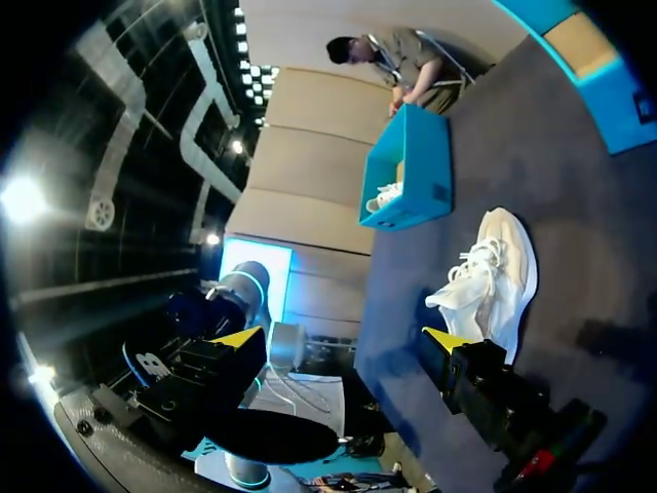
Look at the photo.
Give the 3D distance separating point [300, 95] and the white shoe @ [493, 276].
roughly 2.74m
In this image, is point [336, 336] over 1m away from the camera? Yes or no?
yes
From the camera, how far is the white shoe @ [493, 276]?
roughly 0.23m
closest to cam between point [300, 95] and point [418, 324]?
point [418, 324]
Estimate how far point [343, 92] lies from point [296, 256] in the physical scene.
roughly 2.02m
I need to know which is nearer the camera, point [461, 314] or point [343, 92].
point [461, 314]
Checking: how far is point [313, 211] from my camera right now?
roughly 2.28m
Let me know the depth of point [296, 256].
roughly 2.01m
